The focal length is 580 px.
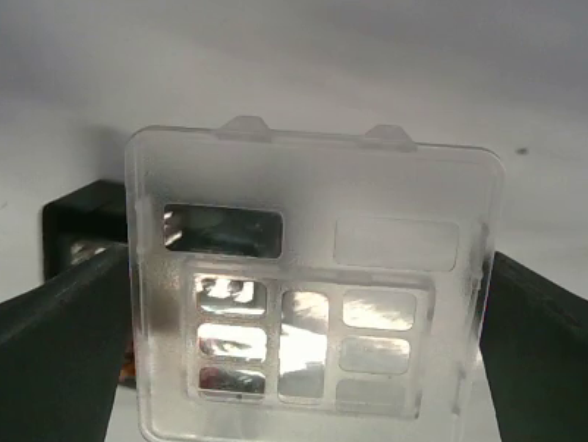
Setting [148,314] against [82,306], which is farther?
[148,314]

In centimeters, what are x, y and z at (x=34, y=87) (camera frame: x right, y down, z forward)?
(-10.8, -5.6, 24.4)

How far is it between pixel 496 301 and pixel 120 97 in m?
0.174

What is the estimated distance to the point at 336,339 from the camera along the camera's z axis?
0.141 metres

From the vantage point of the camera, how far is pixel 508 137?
217 millimetres

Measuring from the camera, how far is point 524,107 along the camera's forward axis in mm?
213

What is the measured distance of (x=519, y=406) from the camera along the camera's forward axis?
0.366 ft

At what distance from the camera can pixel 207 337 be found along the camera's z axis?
0.470 feet

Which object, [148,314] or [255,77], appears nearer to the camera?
[148,314]

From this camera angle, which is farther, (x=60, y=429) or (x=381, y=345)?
(x=381, y=345)

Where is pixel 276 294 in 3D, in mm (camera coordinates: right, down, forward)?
(-4, 17, 138)

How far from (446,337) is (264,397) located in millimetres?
47

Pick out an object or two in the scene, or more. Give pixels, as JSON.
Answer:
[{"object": "clear plastic cover", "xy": [313, 304]}]

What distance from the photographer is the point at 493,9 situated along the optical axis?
204 millimetres

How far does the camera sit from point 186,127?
0.237 m

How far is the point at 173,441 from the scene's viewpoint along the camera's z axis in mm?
153

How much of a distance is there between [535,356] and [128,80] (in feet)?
0.624

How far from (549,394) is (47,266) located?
0.617 ft
